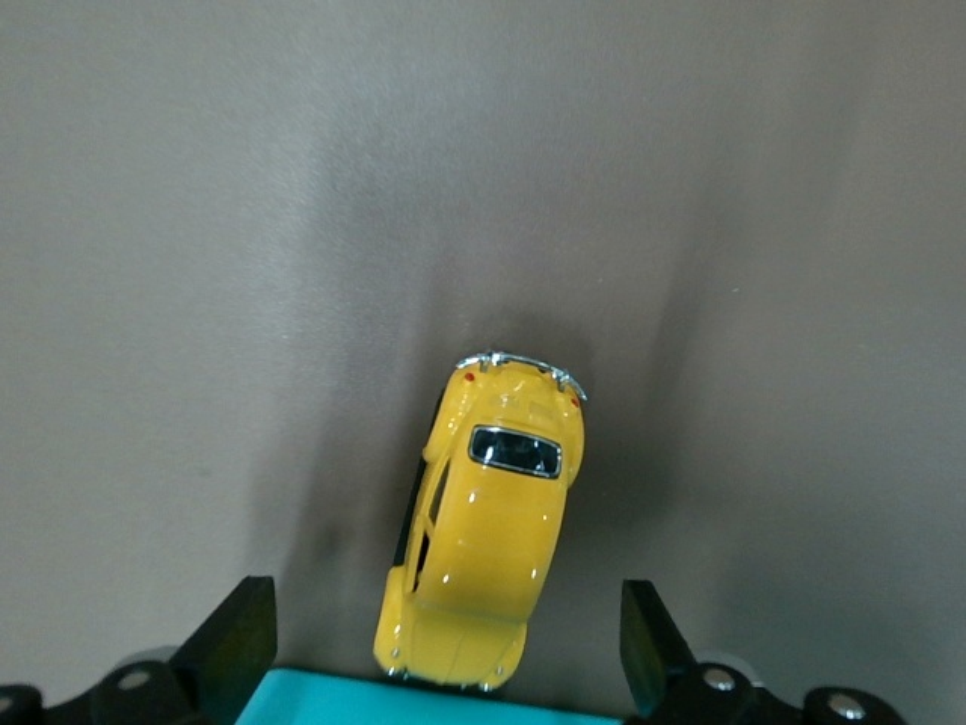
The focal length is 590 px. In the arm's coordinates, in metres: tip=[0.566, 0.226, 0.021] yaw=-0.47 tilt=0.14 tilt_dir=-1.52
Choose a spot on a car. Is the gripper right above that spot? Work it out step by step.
Car: pixel (501, 459)
Spot straight below the gripper: (451, 590)
Offset right in the picture ≈ 0.014 m
Offset up in the picture ≈ 0.043 m
Picture right, in the arm's axes = (cos(yaw), sin(yaw)) = (cos(-0.47), sin(-0.47)) = (0.892, -0.453)
Picture up, in the arm's axes = (-sin(yaw), cos(yaw)) = (0.453, 0.892)
Move = offset right · picture right + offset up · picture up = 0.014 · (0.892, -0.453) + 0.043 · (0.453, 0.892) = (0.032, 0.032) m
Goal = tip + move = (0.566, 0.226) + (0.032, 0.032) = (0.598, 0.258) m
Distance to move = √(0.032² + 0.032²) = 0.045 m
Lined up (within 0.02 m)? 0.045 ≥ 0.02, so no
